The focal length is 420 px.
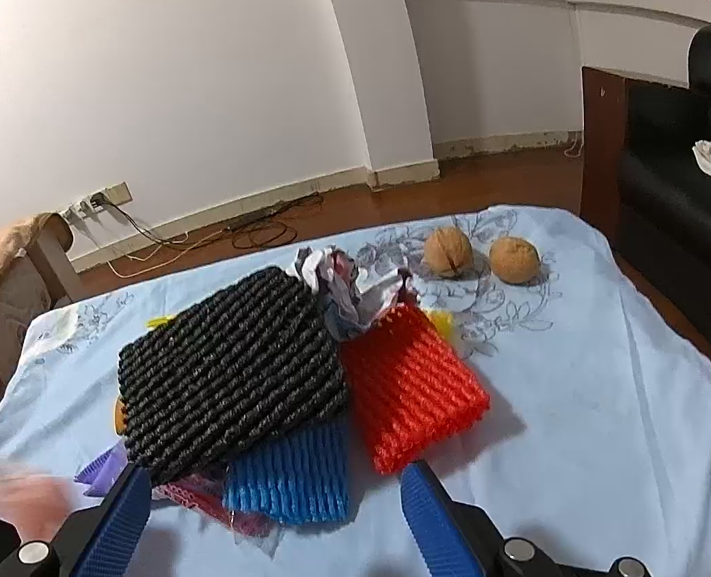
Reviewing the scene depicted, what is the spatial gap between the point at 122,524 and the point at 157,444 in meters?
0.075

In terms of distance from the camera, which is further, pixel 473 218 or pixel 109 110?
pixel 109 110

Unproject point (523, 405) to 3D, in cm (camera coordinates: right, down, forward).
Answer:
(9.1, 5.7, 20.5)

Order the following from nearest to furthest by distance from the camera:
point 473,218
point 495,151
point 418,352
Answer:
1. point 418,352
2. point 473,218
3. point 495,151

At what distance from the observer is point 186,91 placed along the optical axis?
1423mm

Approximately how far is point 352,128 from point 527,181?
29.98 inches

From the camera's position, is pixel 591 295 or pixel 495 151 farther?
pixel 495 151

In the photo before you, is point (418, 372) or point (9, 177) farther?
point (9, 177)

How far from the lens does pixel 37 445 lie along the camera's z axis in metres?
0.218

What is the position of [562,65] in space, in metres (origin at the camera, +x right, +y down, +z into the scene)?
(1.109, -1.178, 1.768)

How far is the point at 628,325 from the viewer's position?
0.229 m

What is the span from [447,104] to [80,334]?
1848 mm

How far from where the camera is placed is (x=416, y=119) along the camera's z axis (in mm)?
1601

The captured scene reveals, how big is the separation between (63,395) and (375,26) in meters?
1.570

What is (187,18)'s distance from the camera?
49.90 inches

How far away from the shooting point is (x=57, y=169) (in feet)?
4.605

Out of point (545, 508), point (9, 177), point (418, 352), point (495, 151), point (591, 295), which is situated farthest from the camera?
point (495, 151)

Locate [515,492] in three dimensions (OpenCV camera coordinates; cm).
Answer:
(7.7, 8.8, 16.6)

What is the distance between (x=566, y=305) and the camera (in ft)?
0.849

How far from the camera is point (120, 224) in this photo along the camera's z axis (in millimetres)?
1605

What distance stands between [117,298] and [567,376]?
1.199ft

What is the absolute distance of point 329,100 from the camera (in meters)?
1.587

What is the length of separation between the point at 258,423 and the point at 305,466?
0.107 ft
